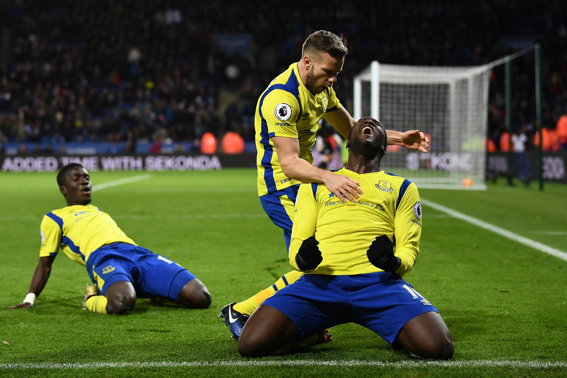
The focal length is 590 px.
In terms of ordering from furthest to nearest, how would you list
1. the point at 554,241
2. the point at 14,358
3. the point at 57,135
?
the point at 57,135, the point at 554,241, the point at 14,358

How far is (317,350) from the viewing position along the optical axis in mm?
3312

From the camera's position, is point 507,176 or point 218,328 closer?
point 218,328

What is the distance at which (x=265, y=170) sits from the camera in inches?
150

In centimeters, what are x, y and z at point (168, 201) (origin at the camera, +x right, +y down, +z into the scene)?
(-244, 26, 1258)

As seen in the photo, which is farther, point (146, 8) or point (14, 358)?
point (146, 8)

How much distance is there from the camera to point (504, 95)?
28.2 meters

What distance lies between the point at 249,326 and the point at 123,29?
3317cm

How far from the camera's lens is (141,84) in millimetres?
30734

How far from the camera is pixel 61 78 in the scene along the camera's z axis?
99.7 ft

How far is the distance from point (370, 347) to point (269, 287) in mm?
753

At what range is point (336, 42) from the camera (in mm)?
3434

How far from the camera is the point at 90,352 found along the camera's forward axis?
3.24m

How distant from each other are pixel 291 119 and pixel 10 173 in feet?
77.2

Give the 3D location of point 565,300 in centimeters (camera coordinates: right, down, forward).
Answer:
(212, 84, 447)

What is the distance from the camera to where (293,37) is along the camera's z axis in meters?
32.5

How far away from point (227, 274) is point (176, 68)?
1073 inches

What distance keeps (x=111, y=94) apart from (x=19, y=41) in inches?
291

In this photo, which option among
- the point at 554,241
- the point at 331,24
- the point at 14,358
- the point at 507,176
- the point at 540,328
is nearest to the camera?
the point at 14,358

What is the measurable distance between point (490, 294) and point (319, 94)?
2.24 metres

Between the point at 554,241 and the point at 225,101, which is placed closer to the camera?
the point at 554,241

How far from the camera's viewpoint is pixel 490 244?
7168 mm

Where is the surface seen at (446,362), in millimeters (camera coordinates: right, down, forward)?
(819, 870, 2975)
